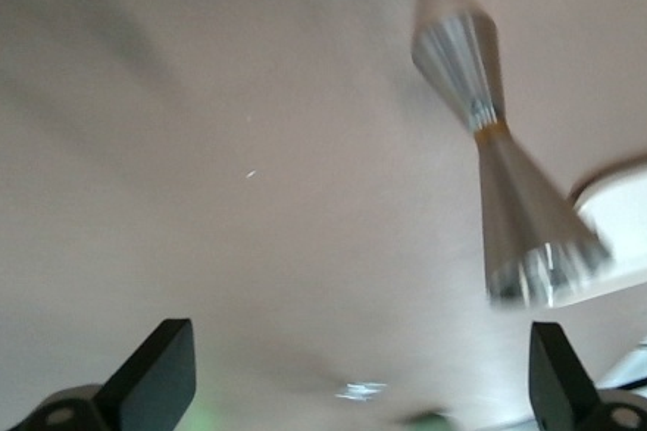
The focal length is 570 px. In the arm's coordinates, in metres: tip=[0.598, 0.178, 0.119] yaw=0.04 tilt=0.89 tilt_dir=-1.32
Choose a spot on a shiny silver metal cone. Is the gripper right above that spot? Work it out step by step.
Shiny silver metal cone: pixel (456, 49)
Where the gripper would land: (291, 45)
Offset right in the image: about 0.071 m
Offset up in the image: about -0.014 m
Image right, in the arm's axes = (cos(yaw), sin(yaw)) = (cos(0.04), sin(0.04)) = (0.999, 0.040)
Image up, in the arm's axes = (-sin(yaw), cos(yaw)) = (-0.040, 0.999)
Move = offset right * image right + offset up * image up = 0.071 * (0.999, 0.040) + (-0.014) * (-0.040, 0.999) = (0.071, -0.011) m
New position = tip + move = (0.598, 0.178) + (0.071, -0.011) = (0.669, 0.167) m
Distance to move = sqrt(0.071^2 + (-0.011)^2) = 0.072 m
Lined up (within 0.02 m)? 0.072 >= 0.02, so no
